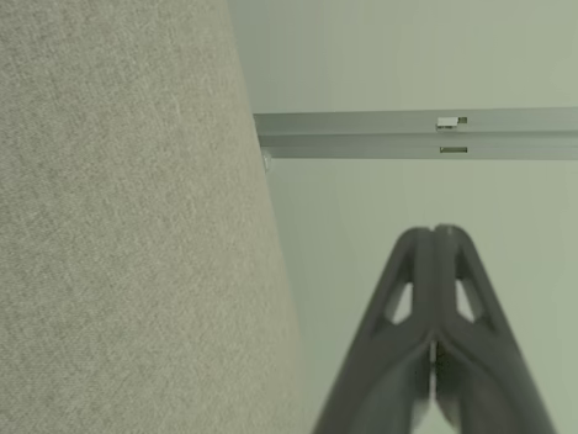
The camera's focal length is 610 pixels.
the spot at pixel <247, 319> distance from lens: 0.401 m
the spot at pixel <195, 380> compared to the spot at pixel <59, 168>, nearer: the spot at pixel <59, 168>
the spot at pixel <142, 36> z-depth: 0.288 m
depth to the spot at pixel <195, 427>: 0.330 m
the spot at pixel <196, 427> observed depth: 0.333 m
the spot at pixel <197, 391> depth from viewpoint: 0.336 m
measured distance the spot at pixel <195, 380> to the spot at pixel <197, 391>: 0.007 m
